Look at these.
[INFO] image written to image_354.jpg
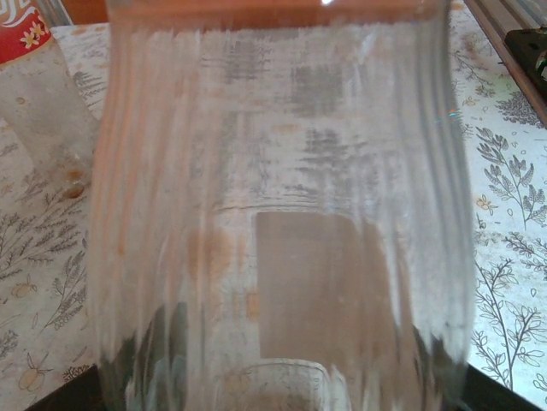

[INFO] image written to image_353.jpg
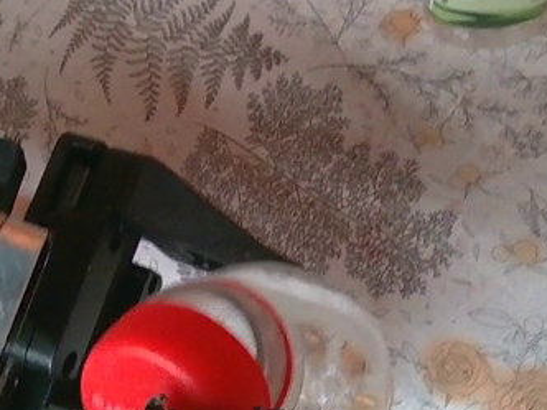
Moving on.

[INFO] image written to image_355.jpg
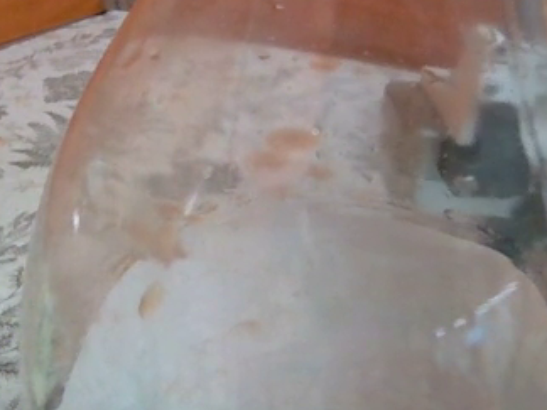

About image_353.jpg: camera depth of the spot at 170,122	380 millimetres
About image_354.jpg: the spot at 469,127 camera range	293 millimetres
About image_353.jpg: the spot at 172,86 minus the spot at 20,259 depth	262 millimetres
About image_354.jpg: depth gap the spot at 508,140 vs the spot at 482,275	76 millimetres
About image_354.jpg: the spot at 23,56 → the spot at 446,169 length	301 millimetres
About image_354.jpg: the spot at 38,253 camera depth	250 millimetres
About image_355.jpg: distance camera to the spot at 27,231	382 millimetres
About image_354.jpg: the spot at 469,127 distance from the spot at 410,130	56 millimetres
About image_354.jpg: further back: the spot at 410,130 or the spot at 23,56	the spot at 410,130
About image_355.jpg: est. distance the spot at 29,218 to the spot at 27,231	14 millimetres
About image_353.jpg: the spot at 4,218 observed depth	126 millimetres
